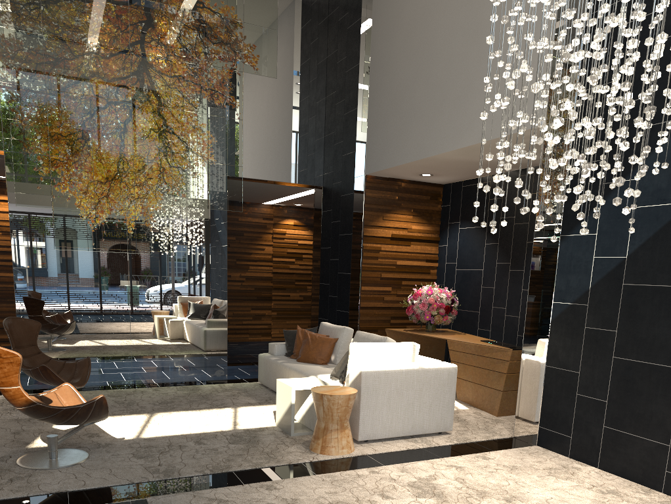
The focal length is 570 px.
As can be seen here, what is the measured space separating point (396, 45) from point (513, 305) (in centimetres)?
347

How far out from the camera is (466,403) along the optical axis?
21.4 ft

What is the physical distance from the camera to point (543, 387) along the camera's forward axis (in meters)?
4.92

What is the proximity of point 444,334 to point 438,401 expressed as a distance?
2.31 m

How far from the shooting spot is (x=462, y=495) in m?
3.62

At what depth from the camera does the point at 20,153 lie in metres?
6.73

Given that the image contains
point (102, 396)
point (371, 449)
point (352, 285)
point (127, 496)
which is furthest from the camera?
point (352, 285)

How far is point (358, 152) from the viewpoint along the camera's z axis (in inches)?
329

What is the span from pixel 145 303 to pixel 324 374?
3.50 m

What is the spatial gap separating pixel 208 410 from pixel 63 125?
12.1 ft

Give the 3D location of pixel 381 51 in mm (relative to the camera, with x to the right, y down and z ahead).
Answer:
(584, -2450, 7946)

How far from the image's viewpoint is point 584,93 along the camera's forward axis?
11.5 feet

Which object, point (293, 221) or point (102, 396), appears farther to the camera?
point (293, 221)

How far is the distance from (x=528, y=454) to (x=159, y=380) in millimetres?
4839

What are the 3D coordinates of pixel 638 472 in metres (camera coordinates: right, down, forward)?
(2.29, 1.62, 4.00)

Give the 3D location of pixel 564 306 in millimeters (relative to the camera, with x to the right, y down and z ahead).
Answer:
(1943, 456, 4834)

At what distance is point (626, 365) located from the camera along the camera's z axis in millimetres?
4229

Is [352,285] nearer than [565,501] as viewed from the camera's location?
No

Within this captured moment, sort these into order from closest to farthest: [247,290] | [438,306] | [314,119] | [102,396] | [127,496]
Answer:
[127,496], [102,396], [438,306], [314,119], [247,290]

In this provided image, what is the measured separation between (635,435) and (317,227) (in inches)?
246

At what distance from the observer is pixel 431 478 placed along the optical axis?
394 centimetres

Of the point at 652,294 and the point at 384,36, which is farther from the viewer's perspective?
the point at 384,36

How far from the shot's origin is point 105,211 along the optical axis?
279 inches
